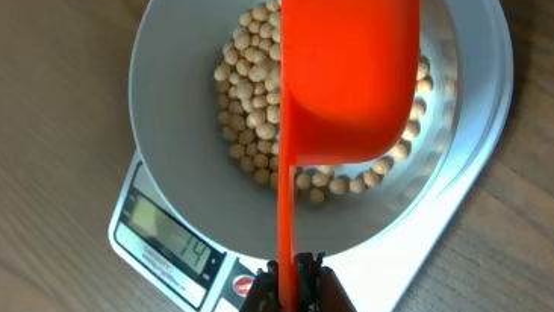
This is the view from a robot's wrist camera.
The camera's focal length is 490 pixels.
Point [548, 111] lies at roughly 8.0 inches from the camera.
Point [500, 132] lies at roughly 7.9 inches from the camera.
Measured from the camera, point [506, 79] is 7.4 inches away.
Looking through the camera, point [536, 53] is about 8.0 inches away.
